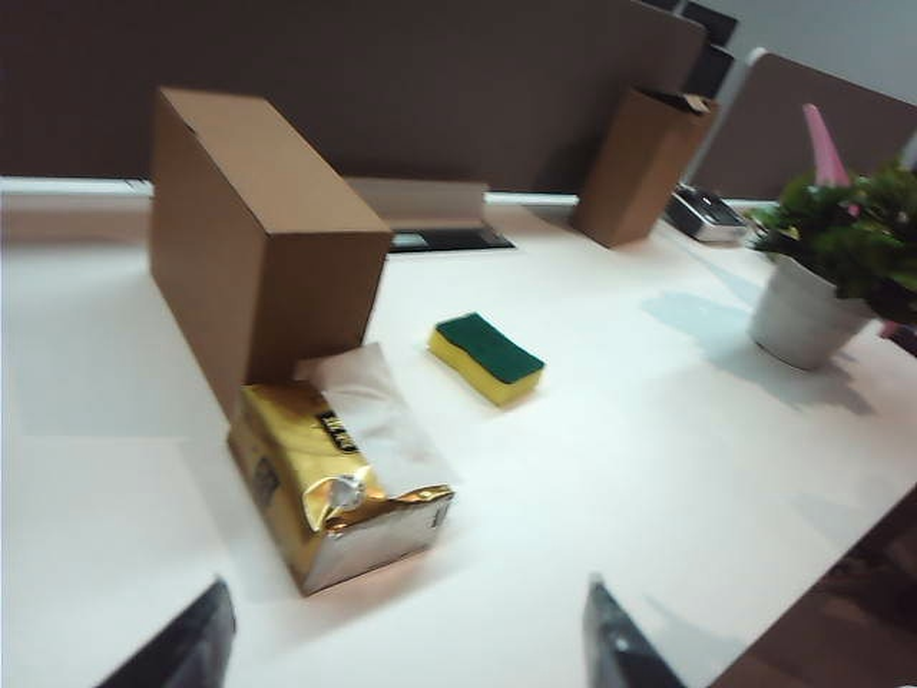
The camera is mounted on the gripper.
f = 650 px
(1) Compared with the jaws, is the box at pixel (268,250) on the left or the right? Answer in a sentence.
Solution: The lateral correction needed for the box at pixel (268,250) is to the left.
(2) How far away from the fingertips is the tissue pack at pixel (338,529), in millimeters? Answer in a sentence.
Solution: The gap between the jaw tips and the tissue pack at pixel (338,529) is about 299 mm.
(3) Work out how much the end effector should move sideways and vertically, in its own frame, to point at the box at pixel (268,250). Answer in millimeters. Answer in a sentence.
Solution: In the gripper's own frame, pointing the fingers straight at the box at pixel (268,250) calls for a shift of 117 mm left and 62 mm down.
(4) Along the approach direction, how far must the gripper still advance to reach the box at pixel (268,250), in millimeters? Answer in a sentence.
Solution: The forward offset of the box at pixel (268,250) from the gripper's fingertips along the gripper's axis is 309 mm.
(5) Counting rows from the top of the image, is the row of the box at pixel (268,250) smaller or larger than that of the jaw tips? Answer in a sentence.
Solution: The row number is smaller for the box at pixel (268,250).
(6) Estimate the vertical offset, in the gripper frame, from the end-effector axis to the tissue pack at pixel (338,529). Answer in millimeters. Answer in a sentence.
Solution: The up/down move of the end effector in its own frame that lines it up with the tissue pack at pixel (338,529) is 197 mm down.
